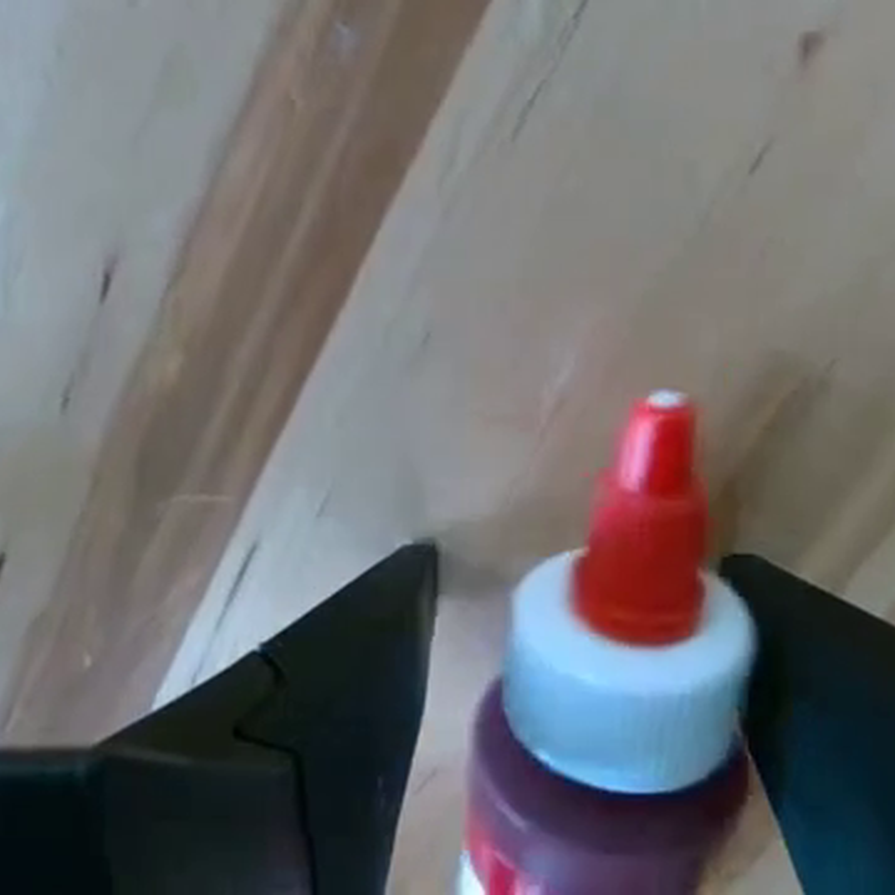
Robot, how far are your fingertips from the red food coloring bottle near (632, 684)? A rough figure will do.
~3 cm.
